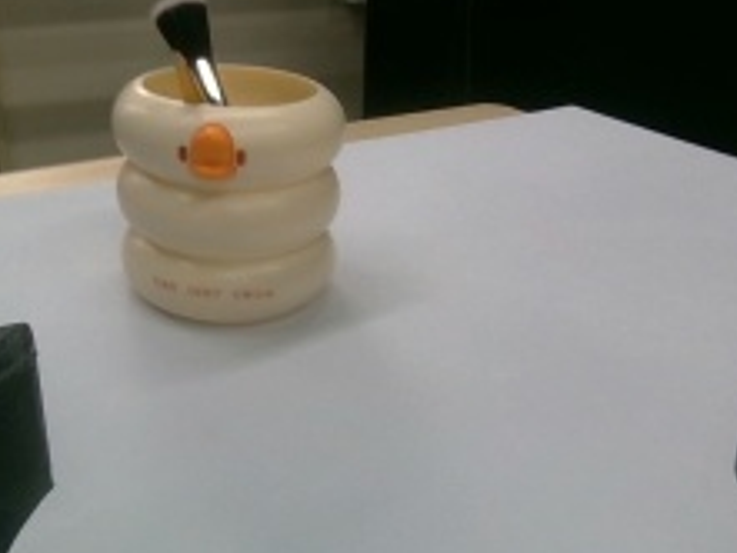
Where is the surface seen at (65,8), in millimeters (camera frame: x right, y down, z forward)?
(-616, -543, 1438)

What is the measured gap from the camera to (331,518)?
9.11 inches

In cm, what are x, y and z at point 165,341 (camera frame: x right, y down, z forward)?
(-8.9, 2.9, 31.1)

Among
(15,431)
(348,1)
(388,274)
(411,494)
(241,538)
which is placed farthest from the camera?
(348,1)

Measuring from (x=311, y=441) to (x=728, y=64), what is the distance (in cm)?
109.5

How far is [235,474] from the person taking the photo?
9.61 inches

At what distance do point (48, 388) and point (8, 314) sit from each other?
62 mm

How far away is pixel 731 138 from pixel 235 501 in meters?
1.13

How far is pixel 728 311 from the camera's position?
38.4 cm

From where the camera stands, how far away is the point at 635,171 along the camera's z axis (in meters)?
0.58

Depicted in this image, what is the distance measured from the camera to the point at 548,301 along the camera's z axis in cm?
37.6

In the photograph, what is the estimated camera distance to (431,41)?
1.56 metres

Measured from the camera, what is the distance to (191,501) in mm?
231

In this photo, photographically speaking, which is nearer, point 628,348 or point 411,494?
point 411,494

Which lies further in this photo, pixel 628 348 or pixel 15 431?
pixel 628 348

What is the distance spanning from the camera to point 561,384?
311 mm

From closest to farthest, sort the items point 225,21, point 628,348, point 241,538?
point 241,538, point 628,348, point 225,21

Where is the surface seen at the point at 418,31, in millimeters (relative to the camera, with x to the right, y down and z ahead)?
(101, -512, 1541)

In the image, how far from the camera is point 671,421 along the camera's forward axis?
0.30 m

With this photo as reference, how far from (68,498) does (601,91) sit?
1.29m

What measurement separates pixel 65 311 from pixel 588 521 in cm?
23.7

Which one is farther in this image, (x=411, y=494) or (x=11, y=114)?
(x=11, y=114)

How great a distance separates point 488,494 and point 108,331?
177 mm
